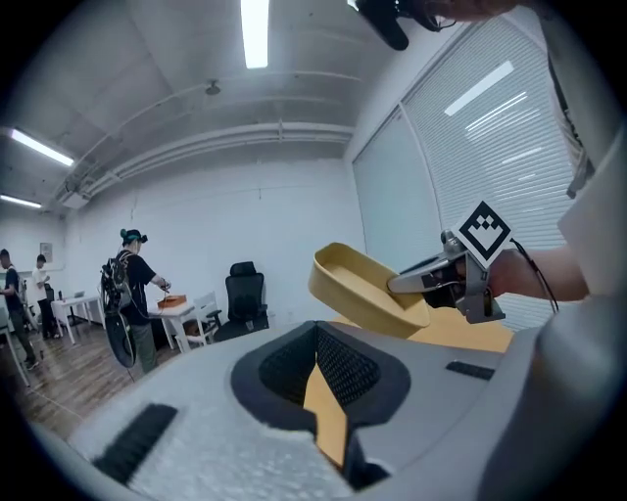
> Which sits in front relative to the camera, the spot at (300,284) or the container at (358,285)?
container at (358,285)
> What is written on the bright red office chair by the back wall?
The office chair by the back wall is black, not red, and no writing can be made out on it.
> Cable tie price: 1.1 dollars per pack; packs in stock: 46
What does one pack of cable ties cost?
1.1 dollars
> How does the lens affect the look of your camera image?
Fisheye distortion with dark, rounded corners.
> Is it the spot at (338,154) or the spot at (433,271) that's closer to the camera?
spot at (433,271)
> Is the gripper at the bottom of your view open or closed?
It looks slightly open, with a narrow gap between its dark pads.
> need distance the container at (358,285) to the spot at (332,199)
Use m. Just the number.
2.09
